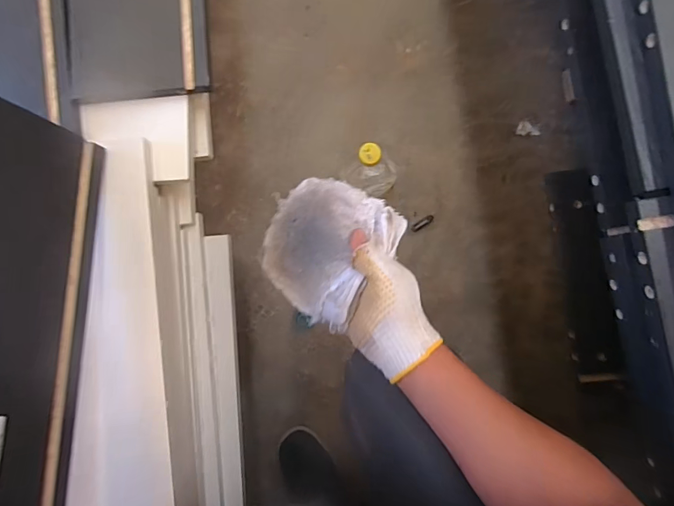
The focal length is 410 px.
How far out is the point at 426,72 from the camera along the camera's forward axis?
29.49 inches

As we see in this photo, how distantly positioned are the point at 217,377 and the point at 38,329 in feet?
0.75

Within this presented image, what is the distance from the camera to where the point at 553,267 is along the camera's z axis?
706mm

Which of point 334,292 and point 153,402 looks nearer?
point 334,292

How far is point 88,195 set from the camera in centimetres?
46.7

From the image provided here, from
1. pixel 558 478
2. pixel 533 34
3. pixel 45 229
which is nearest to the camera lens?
pixel 558 478

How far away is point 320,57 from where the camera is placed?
75.0cm

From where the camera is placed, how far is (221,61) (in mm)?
764

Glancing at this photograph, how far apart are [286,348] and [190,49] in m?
0.50

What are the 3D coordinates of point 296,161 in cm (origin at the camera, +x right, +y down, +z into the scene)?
(-7.4, -16.8, 74.5)

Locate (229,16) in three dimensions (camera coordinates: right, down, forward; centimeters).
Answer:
(-20.1, -44.4, 76.4)

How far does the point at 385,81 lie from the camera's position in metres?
0.75

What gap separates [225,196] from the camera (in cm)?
76.3

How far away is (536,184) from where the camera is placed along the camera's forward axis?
0.72 m

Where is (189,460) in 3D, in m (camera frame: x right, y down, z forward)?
(-0.191, 0.269, 0.533)

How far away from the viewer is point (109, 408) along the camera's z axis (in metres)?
0.48

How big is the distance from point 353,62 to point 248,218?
1.137ft

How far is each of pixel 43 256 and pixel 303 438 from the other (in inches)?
19.23

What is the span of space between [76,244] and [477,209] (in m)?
0.60

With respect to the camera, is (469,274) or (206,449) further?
(469,274)

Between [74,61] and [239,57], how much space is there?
0.32 metres

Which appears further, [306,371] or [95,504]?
[306,371]

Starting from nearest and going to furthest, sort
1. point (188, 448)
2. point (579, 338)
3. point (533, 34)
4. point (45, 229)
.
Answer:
1. point (45, 229)
2. point (188, 448)
3. point (579, 338)
4. point (533, 34)
